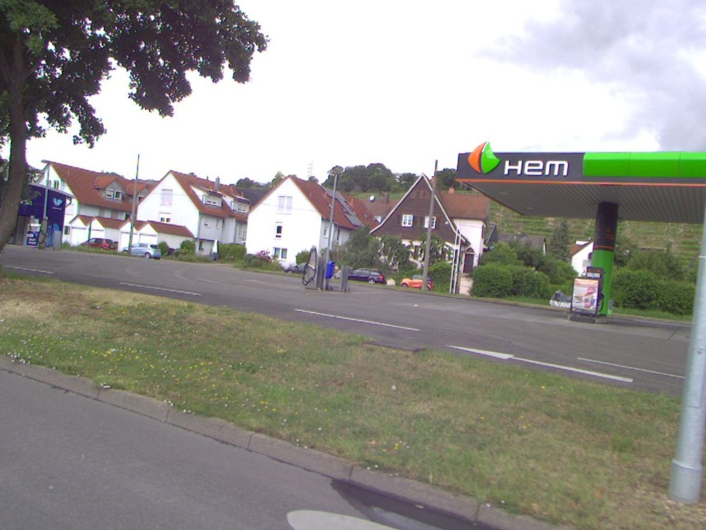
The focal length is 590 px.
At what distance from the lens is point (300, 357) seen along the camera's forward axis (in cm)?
781

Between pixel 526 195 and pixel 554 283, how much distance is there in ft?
145

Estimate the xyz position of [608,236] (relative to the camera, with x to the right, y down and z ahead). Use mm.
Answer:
(9987, -1064, 23253)

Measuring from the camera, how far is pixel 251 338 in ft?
28.3

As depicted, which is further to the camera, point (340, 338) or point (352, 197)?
point (352, 197)

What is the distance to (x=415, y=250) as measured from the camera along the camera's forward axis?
5926 centimetres

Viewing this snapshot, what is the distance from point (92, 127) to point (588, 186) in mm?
15679

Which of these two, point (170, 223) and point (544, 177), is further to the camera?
point (170, 223)

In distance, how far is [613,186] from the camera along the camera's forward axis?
19.9 m

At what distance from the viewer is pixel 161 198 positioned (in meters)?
72.6

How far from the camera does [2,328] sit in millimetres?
8407

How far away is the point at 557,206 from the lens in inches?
1021

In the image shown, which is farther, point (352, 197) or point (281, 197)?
point (352, 197)

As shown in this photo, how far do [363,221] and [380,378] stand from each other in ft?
216

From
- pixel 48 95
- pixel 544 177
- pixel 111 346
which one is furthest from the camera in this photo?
pixel 544 177

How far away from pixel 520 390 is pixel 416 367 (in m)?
1.32

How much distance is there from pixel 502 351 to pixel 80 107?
11.1 meters

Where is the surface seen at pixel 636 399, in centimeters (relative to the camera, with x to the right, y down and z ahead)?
(328, 151, 683)

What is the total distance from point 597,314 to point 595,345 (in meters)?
8.84

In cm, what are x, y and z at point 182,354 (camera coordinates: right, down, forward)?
(-221, 112, 767)

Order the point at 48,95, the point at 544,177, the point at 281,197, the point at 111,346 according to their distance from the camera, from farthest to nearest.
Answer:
the point at 281,197, the point at 544,177, the point at 48,95, the point at 111,346

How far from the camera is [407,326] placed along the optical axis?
39.5ft

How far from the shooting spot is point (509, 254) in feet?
207
